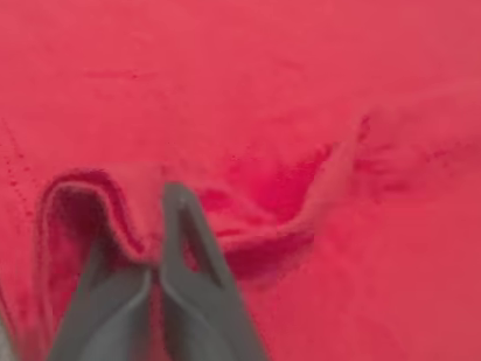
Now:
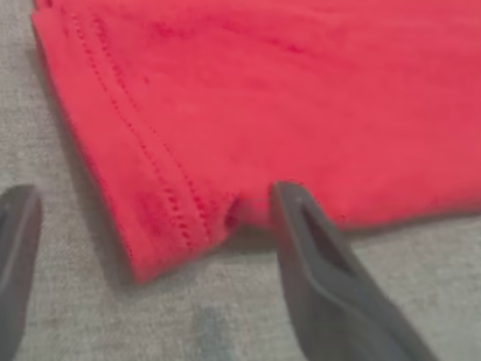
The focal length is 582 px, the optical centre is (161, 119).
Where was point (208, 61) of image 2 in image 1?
hidden
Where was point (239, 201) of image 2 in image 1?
out of view
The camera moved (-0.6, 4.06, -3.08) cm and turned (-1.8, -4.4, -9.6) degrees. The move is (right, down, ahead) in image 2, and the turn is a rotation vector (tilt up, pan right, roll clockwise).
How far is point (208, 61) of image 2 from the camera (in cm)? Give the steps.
Match in image 1: hidden, so can't triangulate
Depth by eye ≈ 17.6 cm
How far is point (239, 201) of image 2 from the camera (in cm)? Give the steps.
Match in image 1: out of view, so can't triangulate
Depth by eye ≈ 13.5 cm
